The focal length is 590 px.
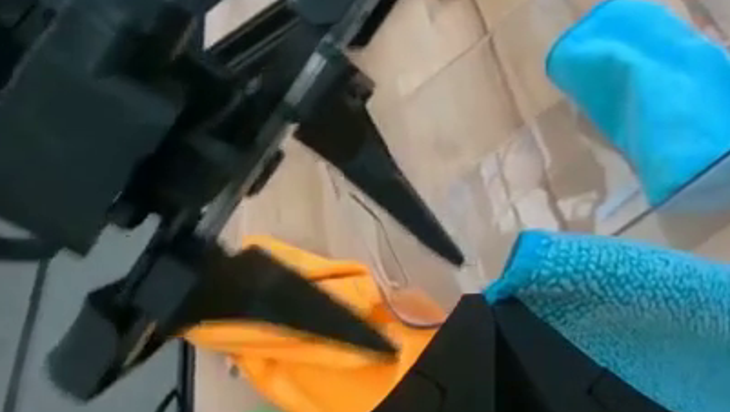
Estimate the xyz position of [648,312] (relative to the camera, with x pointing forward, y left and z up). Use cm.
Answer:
(11.4, -5.8, -2.2)

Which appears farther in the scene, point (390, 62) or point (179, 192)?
point (390, 62)

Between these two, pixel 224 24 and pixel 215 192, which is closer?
pixel 215 192

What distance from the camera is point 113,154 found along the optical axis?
0.509ft

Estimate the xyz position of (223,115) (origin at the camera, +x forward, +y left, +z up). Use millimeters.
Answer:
(201, 45, 29)

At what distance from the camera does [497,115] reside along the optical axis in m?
0.446

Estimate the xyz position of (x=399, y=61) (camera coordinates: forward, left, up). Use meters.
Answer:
(0.543, -0.033, 0.132)

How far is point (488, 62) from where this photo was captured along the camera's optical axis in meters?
0.477

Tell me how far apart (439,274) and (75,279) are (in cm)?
232.7

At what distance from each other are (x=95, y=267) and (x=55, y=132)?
242.1cm

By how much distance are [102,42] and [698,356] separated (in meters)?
0.156

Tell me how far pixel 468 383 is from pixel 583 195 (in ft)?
1.092

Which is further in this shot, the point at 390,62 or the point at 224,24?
the point at 224,24

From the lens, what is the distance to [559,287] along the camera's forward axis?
10.8cm

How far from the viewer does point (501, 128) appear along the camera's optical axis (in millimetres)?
439

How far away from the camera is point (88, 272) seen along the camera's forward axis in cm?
239.3

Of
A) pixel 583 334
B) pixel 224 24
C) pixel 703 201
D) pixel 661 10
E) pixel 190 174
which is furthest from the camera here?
pixel 224 24

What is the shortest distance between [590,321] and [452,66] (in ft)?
1.353

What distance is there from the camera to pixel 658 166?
0.299 m

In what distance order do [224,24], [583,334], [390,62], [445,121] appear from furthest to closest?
[224,24] > [390,62] > [445,121] > [583,334]

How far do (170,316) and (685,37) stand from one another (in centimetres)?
32.2

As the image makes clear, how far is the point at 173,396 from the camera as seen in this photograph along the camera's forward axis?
515 mm

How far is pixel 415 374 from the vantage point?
0.238 ft
